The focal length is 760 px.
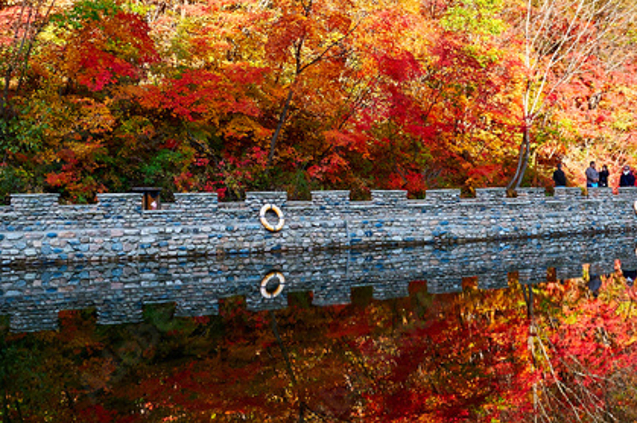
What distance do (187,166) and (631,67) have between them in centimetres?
1933

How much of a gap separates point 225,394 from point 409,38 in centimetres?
1454

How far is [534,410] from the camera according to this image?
280 inches

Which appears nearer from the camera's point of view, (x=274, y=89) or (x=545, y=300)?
(x=545, y=300)

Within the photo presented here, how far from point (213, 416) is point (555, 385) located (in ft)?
11.0

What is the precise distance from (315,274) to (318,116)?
19.3ft

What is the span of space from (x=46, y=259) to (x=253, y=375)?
8.13 metres

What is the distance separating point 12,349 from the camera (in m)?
8.76

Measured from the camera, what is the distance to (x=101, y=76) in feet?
52.9

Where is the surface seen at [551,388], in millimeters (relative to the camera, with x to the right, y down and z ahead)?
(2164, 1628, 7768)

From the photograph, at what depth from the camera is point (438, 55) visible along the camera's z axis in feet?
69.3

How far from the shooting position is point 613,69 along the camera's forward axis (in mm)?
26181

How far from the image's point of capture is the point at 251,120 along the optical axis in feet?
61.2

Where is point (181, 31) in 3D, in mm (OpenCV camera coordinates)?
(-3516, -4620, 18814)

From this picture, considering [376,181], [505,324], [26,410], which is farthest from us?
[376,181]

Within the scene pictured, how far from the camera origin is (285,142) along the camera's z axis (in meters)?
20.1

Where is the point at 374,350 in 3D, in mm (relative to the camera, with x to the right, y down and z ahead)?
(598, 1529, 9010)

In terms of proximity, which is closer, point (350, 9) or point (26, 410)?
point (26, 410)

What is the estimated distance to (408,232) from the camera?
19.0 metres

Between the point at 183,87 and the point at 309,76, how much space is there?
10.3 ft

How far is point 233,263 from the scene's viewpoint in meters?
15.9

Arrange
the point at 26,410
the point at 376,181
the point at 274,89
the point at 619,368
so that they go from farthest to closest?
the point at 376,181
the point at 274,89
the point at 619,368
the point at 26,410

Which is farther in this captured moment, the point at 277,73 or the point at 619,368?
the point at 277,73
